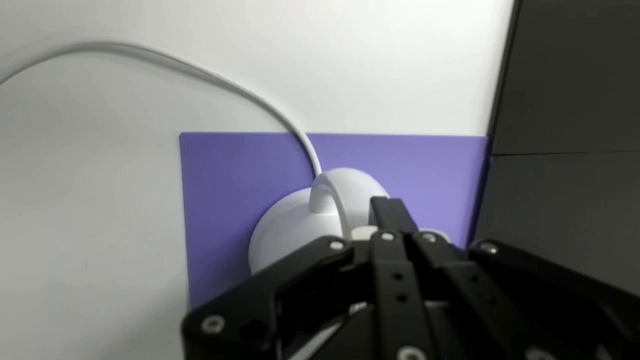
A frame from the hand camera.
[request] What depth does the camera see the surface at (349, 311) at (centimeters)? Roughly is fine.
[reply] Somewhere near 13 cm.
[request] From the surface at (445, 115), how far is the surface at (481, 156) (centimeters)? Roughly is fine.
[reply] Best guess: 6 cm.
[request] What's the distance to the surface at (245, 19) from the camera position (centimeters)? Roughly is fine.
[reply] Estimated at 29 cm.
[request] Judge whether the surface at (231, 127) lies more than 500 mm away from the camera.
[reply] No.
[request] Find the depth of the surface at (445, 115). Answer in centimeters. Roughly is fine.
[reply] It's 35 cm away.
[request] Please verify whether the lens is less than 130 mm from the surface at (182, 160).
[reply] No.
